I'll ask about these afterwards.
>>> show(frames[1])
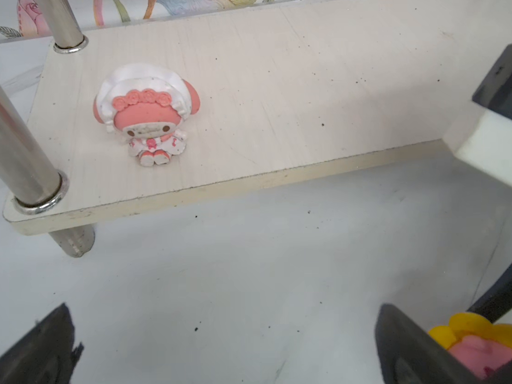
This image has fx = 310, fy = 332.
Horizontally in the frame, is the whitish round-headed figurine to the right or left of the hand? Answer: left
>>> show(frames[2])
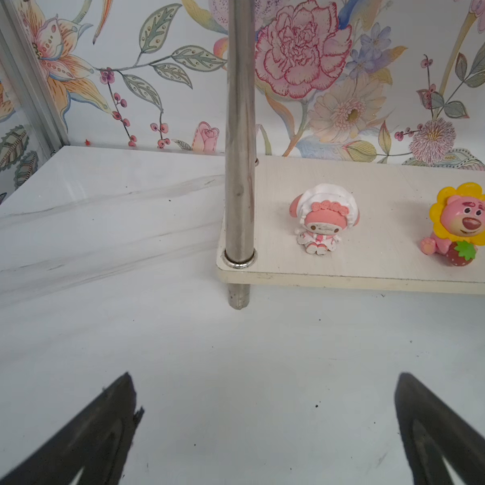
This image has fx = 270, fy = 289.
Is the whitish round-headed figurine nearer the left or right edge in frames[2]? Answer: right
